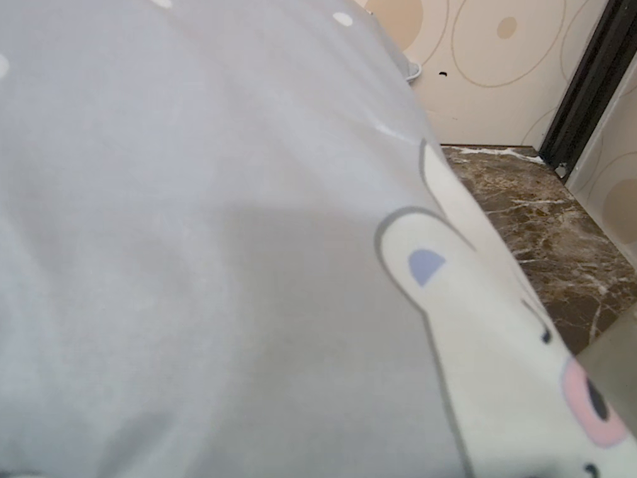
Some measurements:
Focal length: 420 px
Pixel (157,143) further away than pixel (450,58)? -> No
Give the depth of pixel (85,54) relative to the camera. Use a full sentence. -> The estimated depth of pixel (85,54) from the camera is 3.7in.
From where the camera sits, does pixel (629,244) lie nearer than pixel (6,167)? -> No
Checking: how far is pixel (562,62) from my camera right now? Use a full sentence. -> The camera sees pixel (562,62) at a depth of 17.7in.
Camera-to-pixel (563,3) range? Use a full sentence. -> Relative to the camera, pixel (563,3) sits at a depth of 16.6in.
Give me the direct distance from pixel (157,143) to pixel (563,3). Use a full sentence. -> Taking depth into account, pixel (157,143) and pixel (563,3) are 18.4in apart.
